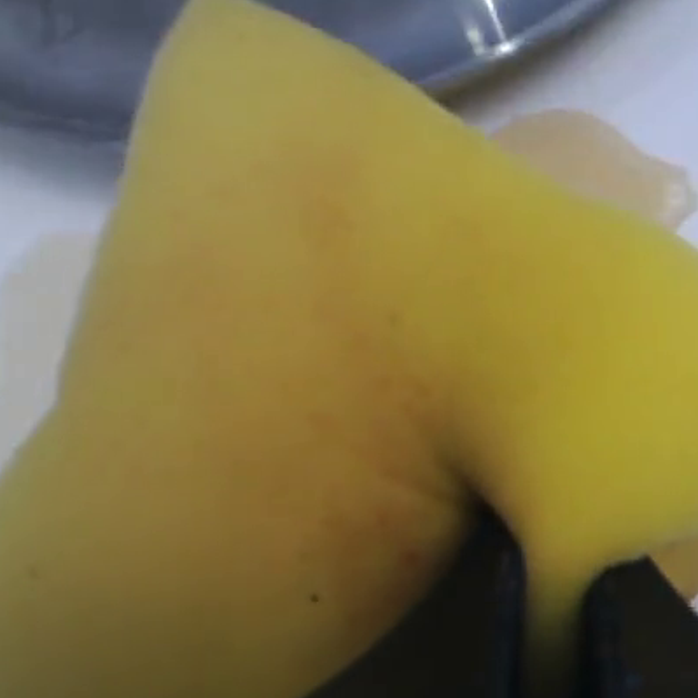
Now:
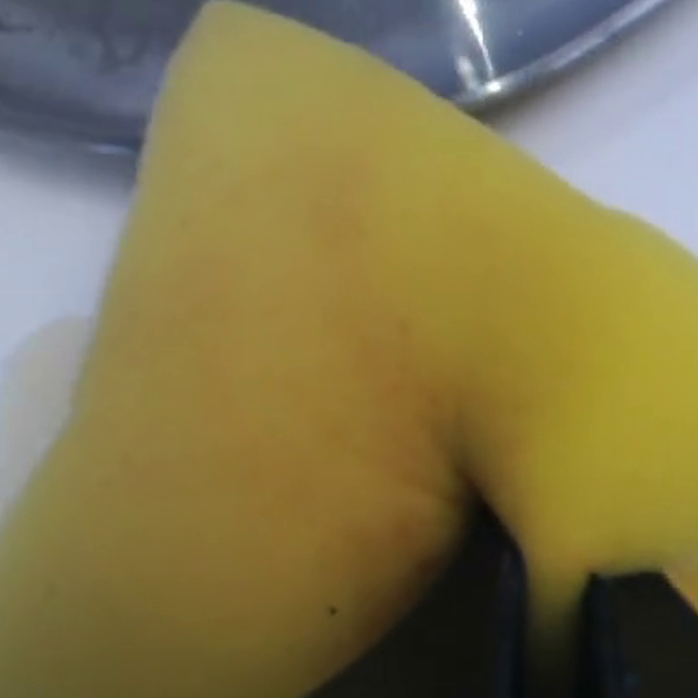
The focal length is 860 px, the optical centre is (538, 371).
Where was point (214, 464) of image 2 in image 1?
[103, 363]
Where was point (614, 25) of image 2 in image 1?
out of view
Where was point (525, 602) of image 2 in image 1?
on the gripper
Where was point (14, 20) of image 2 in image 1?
out of view
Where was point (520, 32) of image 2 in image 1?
out of view
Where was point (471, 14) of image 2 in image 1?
out of view
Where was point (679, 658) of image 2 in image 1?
on the gripper
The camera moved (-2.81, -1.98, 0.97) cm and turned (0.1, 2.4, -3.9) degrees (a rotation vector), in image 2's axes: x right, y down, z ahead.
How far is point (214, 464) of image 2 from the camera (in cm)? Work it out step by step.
Match in image 1: (103, 363)
Lens distortion: small
Without the rotation = (103, 363) rotated by (-0.1, -2.4, 3.9) degrees = (58, 333)
Shift in x = 58 - 214 = -156 px
Pixels from centre = 58 - 538 = -480 px
Depth = (focal length * move right - pixels from centre * move ahead) / shift = (860 * (-2.81) - (-480) * 0.97) / (-156) = (-2416.6 - (-465.6)) / (-156) = -1951 / (-156) = 12.5 cm
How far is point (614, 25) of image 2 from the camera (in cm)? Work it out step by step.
Match in image 1: out of view, so can't triangulate
Estimated depth ~ 16.1 cm
